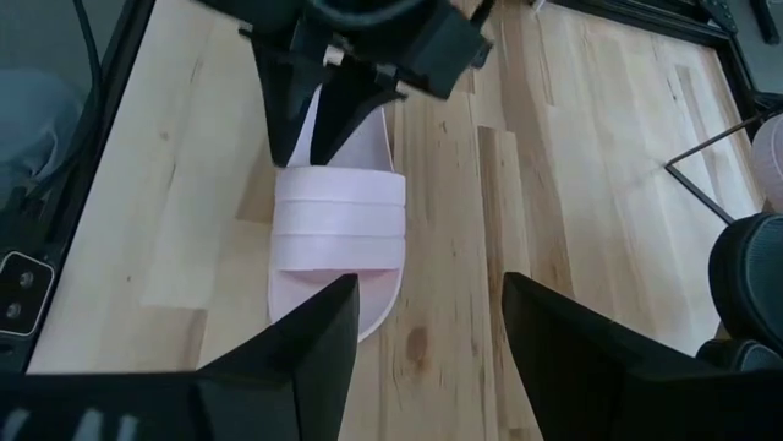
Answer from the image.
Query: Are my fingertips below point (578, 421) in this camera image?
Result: Nope
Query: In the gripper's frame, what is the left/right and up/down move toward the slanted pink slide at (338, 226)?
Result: 2.1 inches left, 1.7 inches down
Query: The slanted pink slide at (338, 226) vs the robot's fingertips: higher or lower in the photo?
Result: Higher
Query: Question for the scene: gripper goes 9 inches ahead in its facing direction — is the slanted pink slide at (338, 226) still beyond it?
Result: Nope
